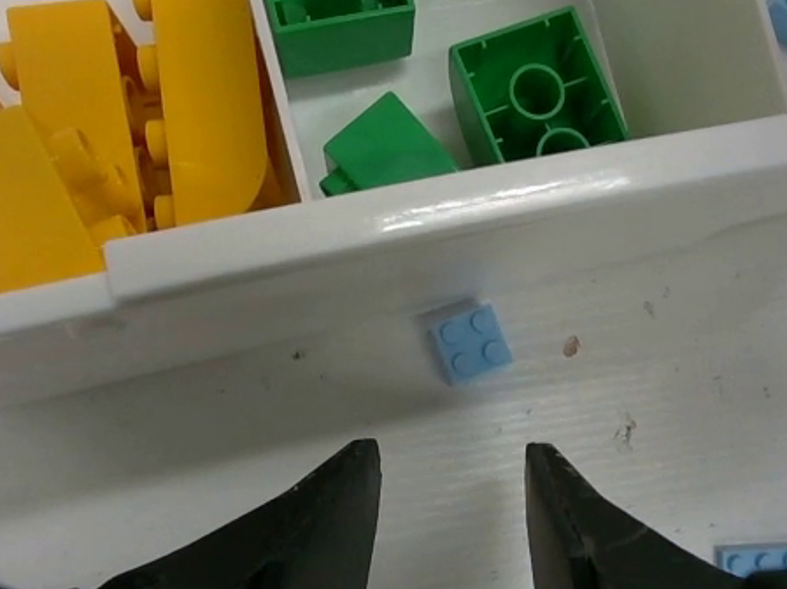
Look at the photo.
- I need the width of the tiny blue brick at pixel x=470, y=342.
A) 0.051 m
B) 0.029 m
C) 0.017 m
- C
- Estimate how far from the lens the tiny blue brick at pixel x=470, y=342 is.
A) 0.055 m
B) 0.169 m
C) 0.096 m
- B
